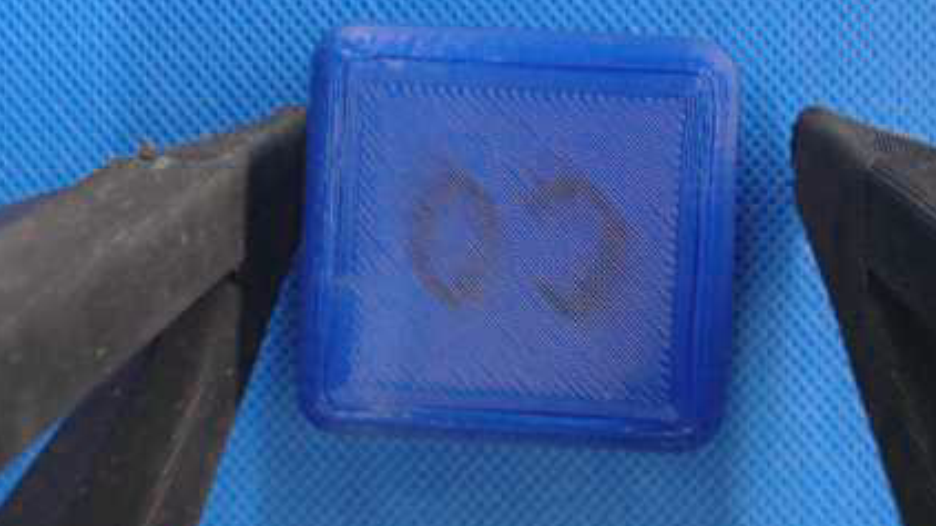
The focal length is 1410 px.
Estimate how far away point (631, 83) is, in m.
0.142
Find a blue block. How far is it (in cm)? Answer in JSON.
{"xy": [522, 231], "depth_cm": 14.2}
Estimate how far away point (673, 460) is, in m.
0.174
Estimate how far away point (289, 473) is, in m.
0.174
